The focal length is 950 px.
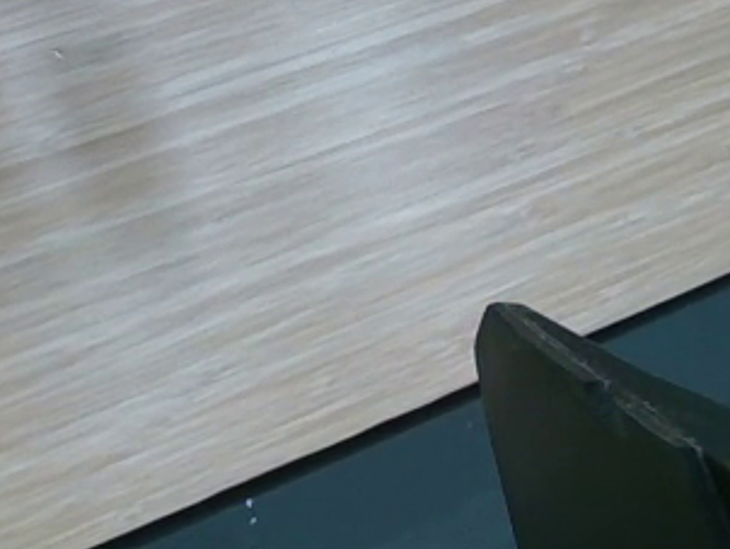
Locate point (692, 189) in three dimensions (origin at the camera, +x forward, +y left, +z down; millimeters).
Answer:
(379, -123, -33)

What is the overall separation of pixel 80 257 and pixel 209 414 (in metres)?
0.07

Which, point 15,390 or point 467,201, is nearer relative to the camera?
point 15,390

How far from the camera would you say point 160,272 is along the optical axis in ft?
0.99

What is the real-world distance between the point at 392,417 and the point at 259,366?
0.183 ft

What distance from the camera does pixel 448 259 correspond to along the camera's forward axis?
1.126 feet

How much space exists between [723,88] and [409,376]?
0.533 feet

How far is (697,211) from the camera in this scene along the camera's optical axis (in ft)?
1.25

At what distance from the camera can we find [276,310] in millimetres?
321

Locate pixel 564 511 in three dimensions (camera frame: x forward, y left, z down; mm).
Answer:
(120, -23, 28)

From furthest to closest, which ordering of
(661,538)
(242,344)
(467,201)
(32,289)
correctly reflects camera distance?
(467,201)
(242,344)
(32,289)
(661,538)

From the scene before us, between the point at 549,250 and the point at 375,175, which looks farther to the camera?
the point at 549,250

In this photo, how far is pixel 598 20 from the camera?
34.7 cm

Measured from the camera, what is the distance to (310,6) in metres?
0.30

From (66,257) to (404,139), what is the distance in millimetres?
120

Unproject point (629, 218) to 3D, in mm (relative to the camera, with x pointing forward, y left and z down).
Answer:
(370, -97, -21)

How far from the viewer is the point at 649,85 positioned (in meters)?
0.36

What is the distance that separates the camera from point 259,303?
318 mm

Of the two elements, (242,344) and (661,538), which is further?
(242,344)

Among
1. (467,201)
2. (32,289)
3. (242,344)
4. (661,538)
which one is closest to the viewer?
(661,538)

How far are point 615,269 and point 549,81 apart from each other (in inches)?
3.05

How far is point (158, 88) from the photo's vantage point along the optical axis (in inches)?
11.36
